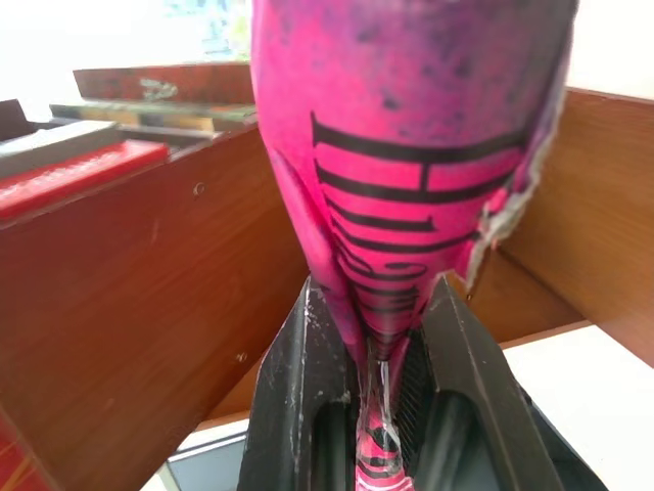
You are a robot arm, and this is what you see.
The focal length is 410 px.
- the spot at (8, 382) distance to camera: 169 mm
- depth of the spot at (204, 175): 235 mm
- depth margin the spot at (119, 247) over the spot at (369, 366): 126 mm
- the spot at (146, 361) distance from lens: 233 mm
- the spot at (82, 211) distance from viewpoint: 176 mm
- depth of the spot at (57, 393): 189 mm
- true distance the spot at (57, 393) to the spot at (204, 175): 133 mm
